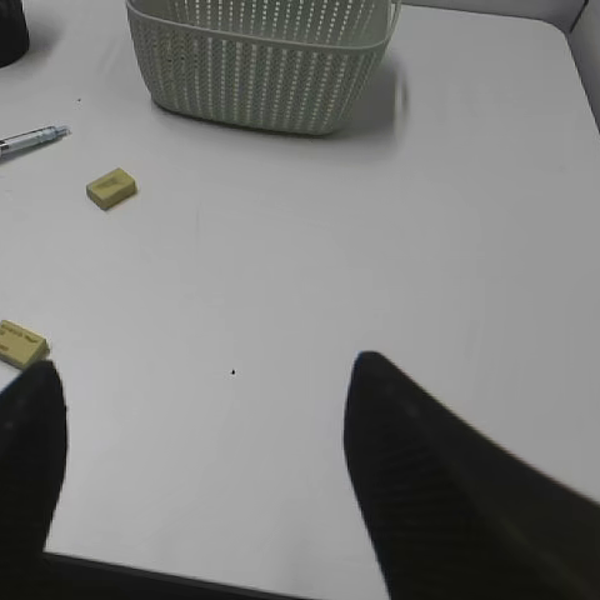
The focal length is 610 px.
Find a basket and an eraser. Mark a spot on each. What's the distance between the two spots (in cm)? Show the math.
Basket: at (278, 65), depth ≈ 45.2 cm
Eraser: at (14, 344), depth ≈ 36.8 cm
Difference in the image plane ≈ 25.6 cm
Depth difference = 45.2 - 36.8 = 8.4 cm
Straight-line distance = sqrt(difference in the image plane^2 + depth difference^2) = sqrt(25.6^2 + 8.4^2) = 26.9 cm
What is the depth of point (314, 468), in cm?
33.9
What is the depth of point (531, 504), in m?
0.071
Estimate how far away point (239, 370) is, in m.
0.374
